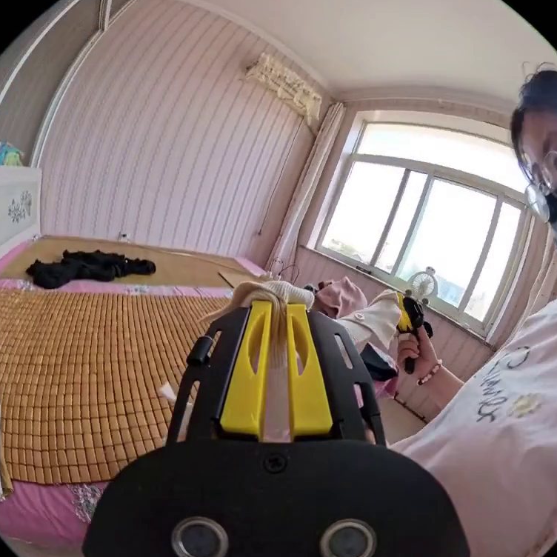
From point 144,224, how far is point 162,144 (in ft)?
2.384

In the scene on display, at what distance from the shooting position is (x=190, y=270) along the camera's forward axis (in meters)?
1.464

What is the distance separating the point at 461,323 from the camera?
1324 millimetres

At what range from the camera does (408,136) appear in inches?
71.50

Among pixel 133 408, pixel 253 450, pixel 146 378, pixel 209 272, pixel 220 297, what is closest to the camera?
pixel 253 450

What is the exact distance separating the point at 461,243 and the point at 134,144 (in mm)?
2953

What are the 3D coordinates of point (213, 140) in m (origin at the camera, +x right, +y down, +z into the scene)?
(-0.608, -1.310, 1.687)

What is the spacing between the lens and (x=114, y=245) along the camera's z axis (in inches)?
54.78

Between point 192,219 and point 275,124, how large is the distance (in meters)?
1.356

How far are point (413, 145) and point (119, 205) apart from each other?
2975 mm

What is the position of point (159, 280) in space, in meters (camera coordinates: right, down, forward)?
(-0.710, -0.002, 1.132)

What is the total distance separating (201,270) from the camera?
60.53 inches

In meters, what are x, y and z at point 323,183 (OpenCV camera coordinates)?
(0.528, -1.151, 2.345)

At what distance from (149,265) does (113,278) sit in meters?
0.287

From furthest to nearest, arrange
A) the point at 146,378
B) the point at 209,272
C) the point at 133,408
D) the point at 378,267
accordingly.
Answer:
the point at 378,267 > the point at 209,272 > the point at 146,378 > the point at 133,408

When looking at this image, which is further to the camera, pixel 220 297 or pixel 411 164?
pixel 411 164

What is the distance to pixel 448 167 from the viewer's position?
59.37 inches

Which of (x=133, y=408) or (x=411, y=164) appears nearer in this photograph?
(x=133, y=408)

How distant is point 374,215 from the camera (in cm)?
211.0

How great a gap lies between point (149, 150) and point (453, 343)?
2969 mm

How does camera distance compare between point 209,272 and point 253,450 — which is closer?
point 253,450

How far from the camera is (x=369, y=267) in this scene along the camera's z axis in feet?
6.742

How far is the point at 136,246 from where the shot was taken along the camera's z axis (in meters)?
1.554
